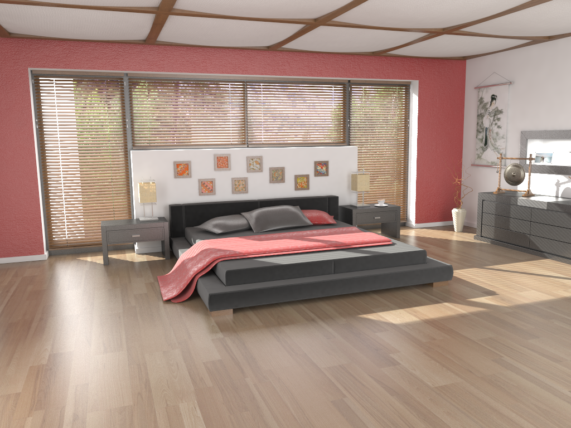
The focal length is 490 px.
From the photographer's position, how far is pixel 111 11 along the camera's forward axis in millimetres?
4065

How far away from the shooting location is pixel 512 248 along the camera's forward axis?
228 inches

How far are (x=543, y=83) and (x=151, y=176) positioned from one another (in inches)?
188

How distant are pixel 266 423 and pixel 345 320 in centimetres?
141

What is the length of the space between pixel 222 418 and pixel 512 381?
1.56 m

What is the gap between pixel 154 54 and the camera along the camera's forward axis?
5685mm

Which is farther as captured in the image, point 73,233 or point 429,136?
point 429,136

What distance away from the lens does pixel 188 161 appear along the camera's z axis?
19.3 ft

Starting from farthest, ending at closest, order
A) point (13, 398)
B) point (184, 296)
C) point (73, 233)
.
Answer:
point (73, 233)
point (184, 296)
point (13, 398)

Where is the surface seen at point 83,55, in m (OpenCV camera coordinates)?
(-2.22, -1.74, 5.44)

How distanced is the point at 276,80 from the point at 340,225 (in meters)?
2.12

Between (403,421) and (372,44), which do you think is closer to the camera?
(403,421)

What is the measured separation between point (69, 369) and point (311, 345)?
57.1 inches

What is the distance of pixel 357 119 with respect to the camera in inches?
270

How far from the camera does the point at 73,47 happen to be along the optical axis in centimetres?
540

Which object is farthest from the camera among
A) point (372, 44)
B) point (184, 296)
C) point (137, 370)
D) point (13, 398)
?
point (372, 44)

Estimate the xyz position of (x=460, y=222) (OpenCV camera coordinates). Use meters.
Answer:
(2.42, 0.12, 6.82)

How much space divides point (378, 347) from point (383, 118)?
179 inches

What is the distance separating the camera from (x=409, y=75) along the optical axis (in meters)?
6.85

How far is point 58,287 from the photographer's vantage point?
178 inches

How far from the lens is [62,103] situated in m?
5.65

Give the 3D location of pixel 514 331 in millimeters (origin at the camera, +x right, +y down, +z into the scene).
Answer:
(1548, 797, 3344)

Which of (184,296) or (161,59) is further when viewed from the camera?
(161,59)
